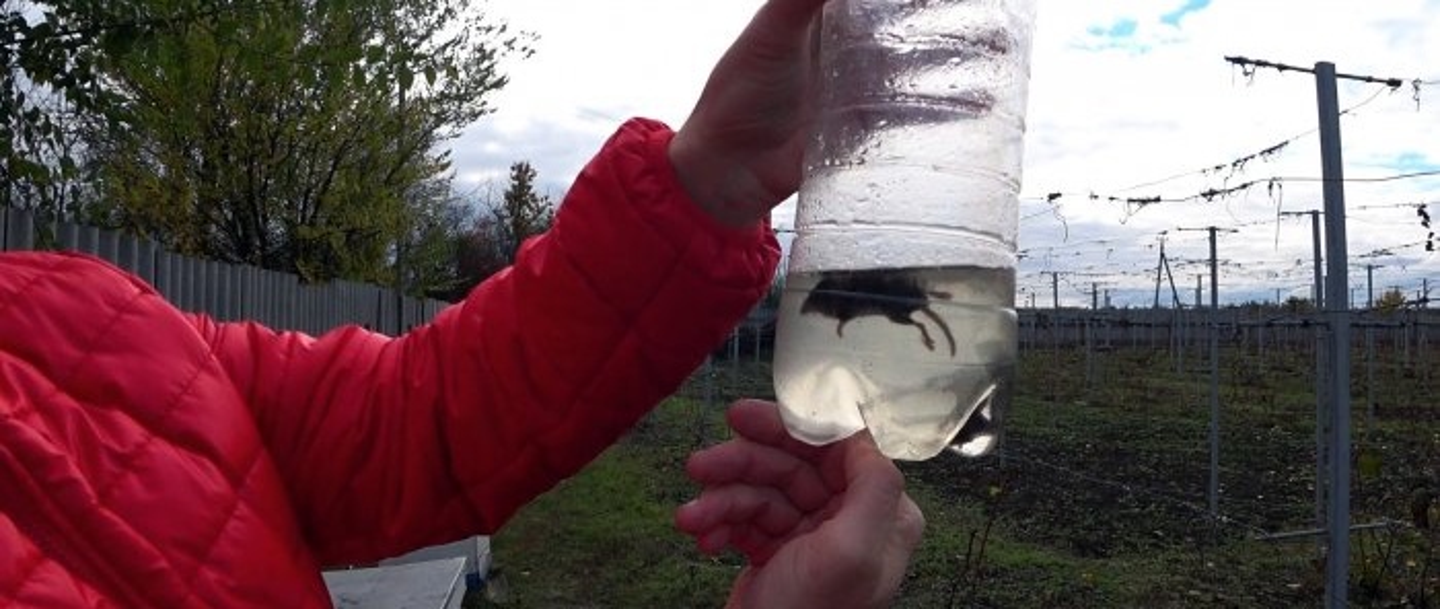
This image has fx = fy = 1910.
Is it the jacket sleeve at column 505, row 367 or the dark mouse in bottle that's farther from the camera? Answer: the jacket sleeve
Can you estimate how far the dark mouse in bottle at column 877, row 301 is from the jacket sleeve at column 505, row 367, in mm? A rough figure will do. Answer: 250 millimeters
Can you tell whether the dark mouse in bottle is broader than 14 millimeters? Reply YES or NO. Answer: YES
